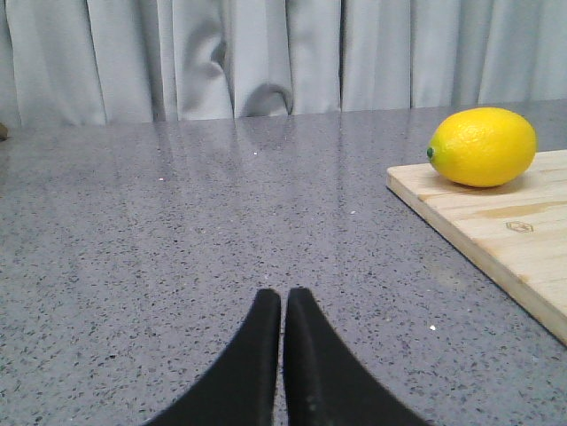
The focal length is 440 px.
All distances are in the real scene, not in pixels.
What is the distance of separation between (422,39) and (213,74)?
344 mm

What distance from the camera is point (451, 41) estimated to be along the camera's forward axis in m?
0.707

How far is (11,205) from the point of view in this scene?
0.408 metres

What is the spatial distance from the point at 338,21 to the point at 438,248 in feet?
1.601

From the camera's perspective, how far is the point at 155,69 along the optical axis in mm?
690

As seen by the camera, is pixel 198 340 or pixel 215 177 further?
pixel 215 177

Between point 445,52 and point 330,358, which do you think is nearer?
point 330,358

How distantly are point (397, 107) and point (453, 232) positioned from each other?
48.4 cm

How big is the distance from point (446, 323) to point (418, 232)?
10.3cm

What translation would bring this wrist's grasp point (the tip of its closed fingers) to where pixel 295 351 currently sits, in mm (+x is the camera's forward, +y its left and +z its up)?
(-26, -3, 1)

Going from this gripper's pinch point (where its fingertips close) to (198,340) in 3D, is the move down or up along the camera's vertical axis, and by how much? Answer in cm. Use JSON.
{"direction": "down", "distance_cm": 4.3}

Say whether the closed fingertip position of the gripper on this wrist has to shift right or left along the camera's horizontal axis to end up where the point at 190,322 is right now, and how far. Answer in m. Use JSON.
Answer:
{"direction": "left", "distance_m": 0.051}

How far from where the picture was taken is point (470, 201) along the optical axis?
1.084 feet

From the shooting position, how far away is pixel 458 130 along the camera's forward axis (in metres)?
0.338

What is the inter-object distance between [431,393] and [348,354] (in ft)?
0.441

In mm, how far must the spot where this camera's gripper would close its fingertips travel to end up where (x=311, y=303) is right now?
16

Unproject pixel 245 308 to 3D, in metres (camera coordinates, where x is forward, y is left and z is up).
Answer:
(0.251, 0.022, -0.065)

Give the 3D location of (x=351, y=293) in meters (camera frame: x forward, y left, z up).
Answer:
(0.261, -0.040, -0.058)

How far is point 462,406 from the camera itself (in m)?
0.186

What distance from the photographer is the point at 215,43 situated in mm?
694

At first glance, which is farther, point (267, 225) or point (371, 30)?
point (371, 30)

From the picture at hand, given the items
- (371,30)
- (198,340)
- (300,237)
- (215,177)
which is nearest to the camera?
(198,340)

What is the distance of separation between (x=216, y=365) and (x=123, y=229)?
29.9 cm

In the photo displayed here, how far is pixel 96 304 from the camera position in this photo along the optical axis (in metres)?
0.260

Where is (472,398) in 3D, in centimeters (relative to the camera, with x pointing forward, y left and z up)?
(19.0, -8.1, -8.7)

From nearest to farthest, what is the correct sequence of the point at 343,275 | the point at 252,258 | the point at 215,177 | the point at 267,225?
the point at 343,275
the point at 252,258
the point at 267,225
the point at 215,177

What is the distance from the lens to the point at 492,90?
0.750m
